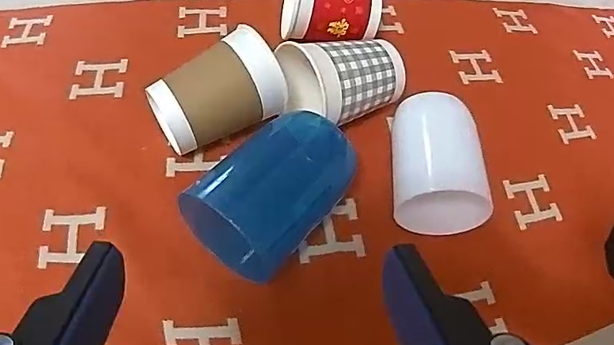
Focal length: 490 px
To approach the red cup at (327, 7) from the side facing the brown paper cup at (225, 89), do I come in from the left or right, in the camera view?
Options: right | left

left

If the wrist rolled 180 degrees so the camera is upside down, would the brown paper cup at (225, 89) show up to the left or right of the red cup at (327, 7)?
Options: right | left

right

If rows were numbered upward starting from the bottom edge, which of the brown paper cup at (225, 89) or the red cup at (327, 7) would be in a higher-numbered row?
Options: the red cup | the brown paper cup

the red cup

